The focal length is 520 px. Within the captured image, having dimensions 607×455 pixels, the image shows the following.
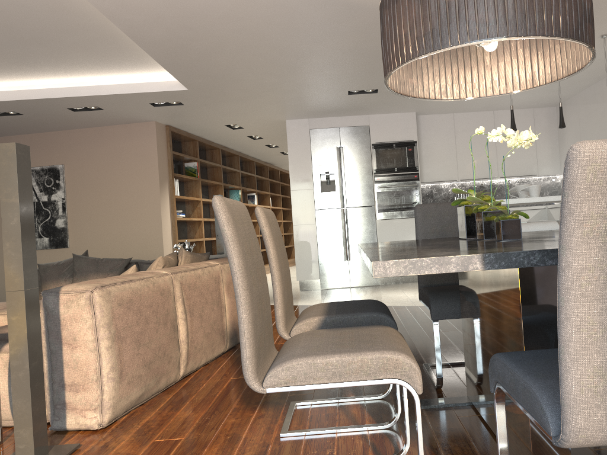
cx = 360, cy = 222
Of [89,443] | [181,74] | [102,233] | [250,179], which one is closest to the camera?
[89,443]

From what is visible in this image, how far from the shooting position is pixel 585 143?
898 mm

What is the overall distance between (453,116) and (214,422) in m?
6.42

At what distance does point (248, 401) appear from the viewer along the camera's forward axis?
265cm

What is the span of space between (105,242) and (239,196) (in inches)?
126

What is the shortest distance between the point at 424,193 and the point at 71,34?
17.2 feet

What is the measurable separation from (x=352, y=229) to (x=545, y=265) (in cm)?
639

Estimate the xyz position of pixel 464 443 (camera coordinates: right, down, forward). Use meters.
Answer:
(0.39, 0.84, 1.98)

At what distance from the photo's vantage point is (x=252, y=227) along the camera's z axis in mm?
1779

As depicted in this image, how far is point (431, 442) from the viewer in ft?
6.58

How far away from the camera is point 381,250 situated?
70.6 inches

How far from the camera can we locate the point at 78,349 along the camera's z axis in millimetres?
2373

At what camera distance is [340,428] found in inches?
85.4

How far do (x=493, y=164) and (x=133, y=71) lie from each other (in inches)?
200

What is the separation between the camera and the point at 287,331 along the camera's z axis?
2.19 metres

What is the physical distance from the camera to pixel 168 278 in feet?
9.91

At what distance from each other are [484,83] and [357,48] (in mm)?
2827

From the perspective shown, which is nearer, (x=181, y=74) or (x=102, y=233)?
(x=181, y=74)

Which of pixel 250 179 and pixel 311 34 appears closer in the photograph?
pixel 311 34

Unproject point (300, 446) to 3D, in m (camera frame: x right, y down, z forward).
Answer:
(-0.24, 0.88, 2.05)

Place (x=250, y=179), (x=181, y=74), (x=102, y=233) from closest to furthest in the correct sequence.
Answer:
(x=181, y=74), (x=102, y=233), (x=250, y=179)

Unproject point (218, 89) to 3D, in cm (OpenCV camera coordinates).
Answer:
(-158, -148, 580)

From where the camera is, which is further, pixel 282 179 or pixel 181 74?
pixel 282 179
